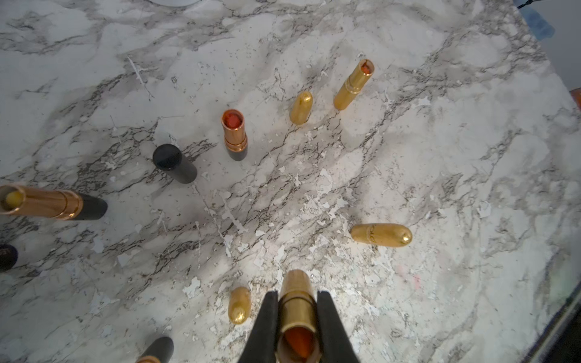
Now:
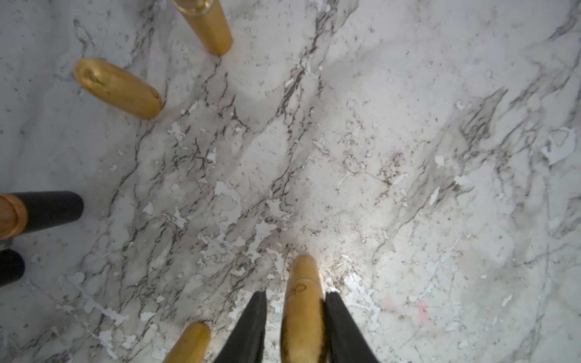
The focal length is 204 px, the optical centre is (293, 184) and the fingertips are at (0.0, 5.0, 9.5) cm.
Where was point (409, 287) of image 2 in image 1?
[411, 263]
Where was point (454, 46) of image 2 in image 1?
[441, 146]
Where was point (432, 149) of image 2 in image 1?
[429, 190]
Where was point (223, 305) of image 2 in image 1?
[307, 240]
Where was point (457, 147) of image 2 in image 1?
[440, 193]
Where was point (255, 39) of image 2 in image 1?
[357, 109]
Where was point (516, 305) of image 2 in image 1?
[464, 293]
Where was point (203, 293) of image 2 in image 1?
[298, 229]
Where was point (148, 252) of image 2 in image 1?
[274, 193]
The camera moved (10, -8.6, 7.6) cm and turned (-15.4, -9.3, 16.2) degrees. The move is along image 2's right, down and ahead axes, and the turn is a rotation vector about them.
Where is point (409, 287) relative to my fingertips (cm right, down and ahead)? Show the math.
Same point in image 1: (411, 263)
Lens distortion: small
Corrected for the turn = (411, 263) rotated by (15.4, 9.3, -16.2) degrees = (465, 168)
Parallax in y = 168 - 287 = -119 px
Pixels from centre = 168 - 184 = -16 px
Depth = (focal length * move down - pixels from centre * move ahead) / parallax = (204 * (-8.6) - (-16) * 7.6) / (-119) = (-1754.4 - (-121.6)) / (-119) = -1632.8 / (-119) = 13.7 cm
Right of the camera ~ 7.8 cm
Down from the camera ~ 6.4 cm
Offset = (right, down, depth) - fingertips = (7.8, 6.4, 13.7) - (0.0, 5.0, 9.5) = (7.8, 1.4, 4.2) cm
Would closing now pinch that exact spot? no
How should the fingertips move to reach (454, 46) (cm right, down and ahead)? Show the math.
Same point in image 1: (441, 146)
Lens distortion: small
Corrected for the turn = (441, 146) rotated by (15.4, 9.3, -16.2) degrees = (494, 14)
Parallax in x = 494 - 454 = 40 px
Pixels from centre = 494 - 293 = 201 px
Depth = (focal length * move right - pixels from centre * move ahead) / parallax = (204 * 10 - 201 * 7.6) / 40 = (2040 - 1527.6) / 40 = 512.4 / 40 = 12.8 cm
Right of the camera ~ 10.1 cm
Down from the camera ~ -8.2 cm
Offset = (right, down, depth) - fingertips = (10.1, -8.2, 12.8) - (0.0, 5.0, 9.5) = (10.1, -13.2, 3.3) cm
Would closing now pinch that exact spot? no
